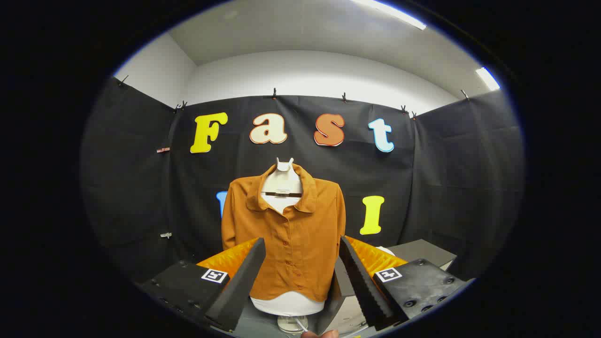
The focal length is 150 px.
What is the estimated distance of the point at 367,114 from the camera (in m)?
0.927

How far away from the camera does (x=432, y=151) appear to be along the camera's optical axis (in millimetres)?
869

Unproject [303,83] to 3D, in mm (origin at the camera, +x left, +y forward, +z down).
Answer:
(-1, 896, -733)

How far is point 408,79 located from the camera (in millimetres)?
1009

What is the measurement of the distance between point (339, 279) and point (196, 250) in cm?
97.5

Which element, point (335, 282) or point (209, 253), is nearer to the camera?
point (335, 282)

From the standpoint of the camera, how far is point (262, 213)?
0.457 meters

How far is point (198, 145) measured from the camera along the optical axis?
787 millimetres

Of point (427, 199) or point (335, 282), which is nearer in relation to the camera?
point (335, 282)

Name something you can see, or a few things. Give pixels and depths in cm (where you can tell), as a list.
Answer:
- grey tabletop (263,324)
- thin white cord (300,325)
- orange-brown button-up shirt (291,234): 45.3 cm
- white mannequin torso (281,180): 49.4 cm

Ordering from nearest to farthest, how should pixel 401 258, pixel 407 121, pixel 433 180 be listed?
pixel 401 258 < pixel 433 180 < pixel 407 121

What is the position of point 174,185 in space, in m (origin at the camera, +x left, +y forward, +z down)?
(0.853, 0.754, 0.075)

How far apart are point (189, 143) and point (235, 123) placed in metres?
0.346

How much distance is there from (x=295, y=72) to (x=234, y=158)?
0.833 m

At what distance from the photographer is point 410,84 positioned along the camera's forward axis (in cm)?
101.2

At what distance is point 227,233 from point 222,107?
2.832ft

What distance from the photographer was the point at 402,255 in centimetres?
49.9

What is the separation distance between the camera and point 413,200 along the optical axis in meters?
0.952
